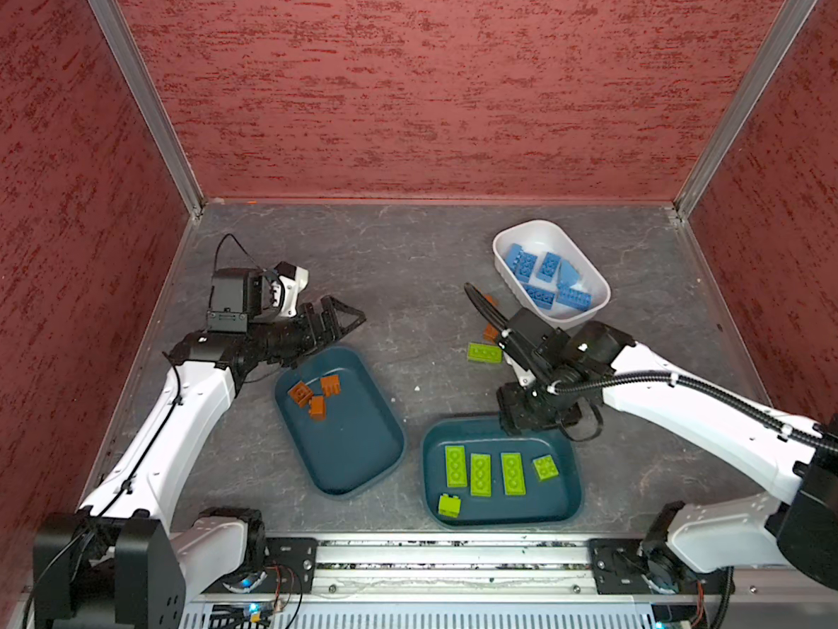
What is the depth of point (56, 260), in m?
0.797
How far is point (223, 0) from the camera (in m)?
0.907
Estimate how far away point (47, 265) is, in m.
0.778
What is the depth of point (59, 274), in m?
0.803
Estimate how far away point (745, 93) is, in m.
1.029
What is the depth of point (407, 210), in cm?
124.3
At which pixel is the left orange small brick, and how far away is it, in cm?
(303, 395), 90.4 cm
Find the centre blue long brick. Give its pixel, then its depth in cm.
(546, 269), 109.9 cm
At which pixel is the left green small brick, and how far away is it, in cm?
(447, 505), 78.3 cm
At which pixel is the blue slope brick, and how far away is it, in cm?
(567, 274), 110.9 cm
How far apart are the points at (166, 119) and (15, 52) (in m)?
0.386
